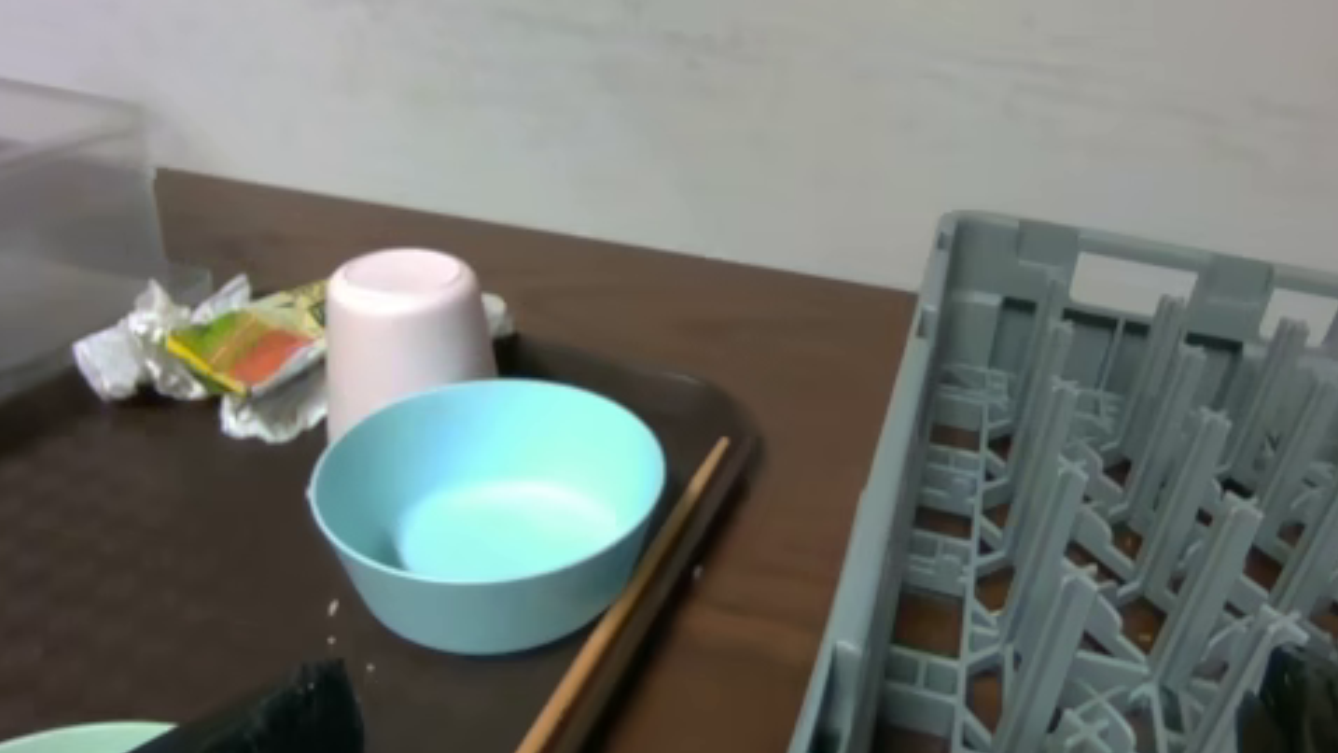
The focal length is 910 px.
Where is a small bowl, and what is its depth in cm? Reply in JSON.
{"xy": [488, 488], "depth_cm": 37.2}
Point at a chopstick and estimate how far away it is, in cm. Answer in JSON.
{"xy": [544, 726], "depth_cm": 27.4}
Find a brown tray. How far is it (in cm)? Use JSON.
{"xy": [127, 586], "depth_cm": 31.2}
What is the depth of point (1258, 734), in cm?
9.5
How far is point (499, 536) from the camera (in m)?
0.354
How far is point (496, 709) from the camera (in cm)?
28.4
